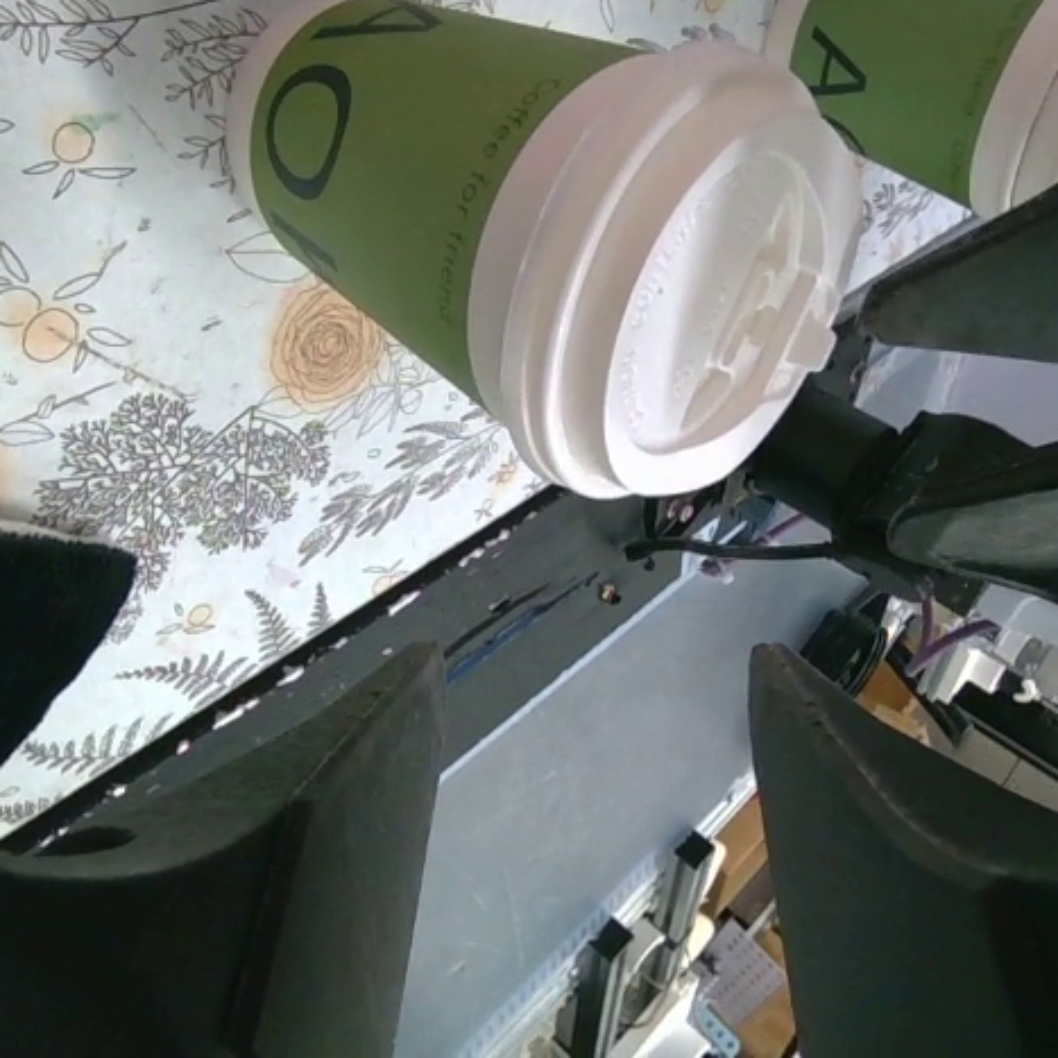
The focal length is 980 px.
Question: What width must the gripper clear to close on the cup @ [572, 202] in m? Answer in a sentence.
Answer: The span of the cup @ [572, 202] from edge to edge is 0.072 m.

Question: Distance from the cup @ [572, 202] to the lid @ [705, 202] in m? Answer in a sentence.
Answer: The distance from the lid @ [705, 202] to the cup @ [572, 202] is 0.024 m.

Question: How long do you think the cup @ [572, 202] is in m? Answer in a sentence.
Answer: The actual length of the cup @ [572, 202] is close to 0.131 m.

